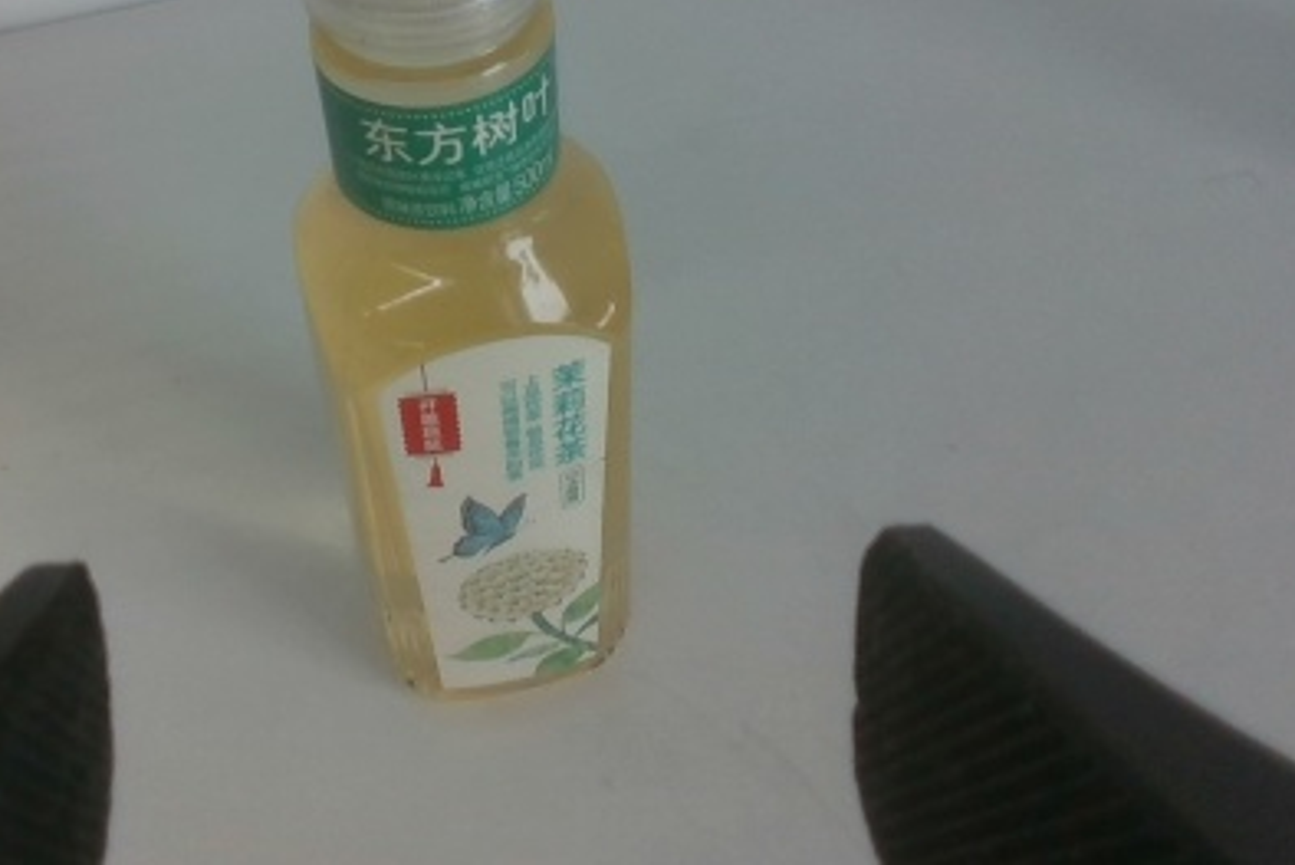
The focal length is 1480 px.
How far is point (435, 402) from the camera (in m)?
0.259
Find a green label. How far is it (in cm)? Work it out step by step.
Location: (438, 169)
Opposite edges: (334, 158), (556, 133)
Size in pixels = sqrt((556 - 334)^2 + (158 - 133)^2) = 223 px
Actual size ≈ 3.6 cm
Distance from the camera = focal length * actual size / size in pixels = 1480 * 3.6 / 223 = 23.9 cm
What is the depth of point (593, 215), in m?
0.253
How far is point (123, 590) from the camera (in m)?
0.368
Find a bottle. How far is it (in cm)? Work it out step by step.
Location: (461, 235)
Opposite edges: (304, 286), (618, 214)
Size in pixels = sqrt((618 - 304)^2 + (286 - 214)^2) = 322 px
Actual size ≈ 5.6 cm
Distance from the camera = focal length * actual size / size in pixels = 1480 * 5.6 / 322 = 25.7 cm
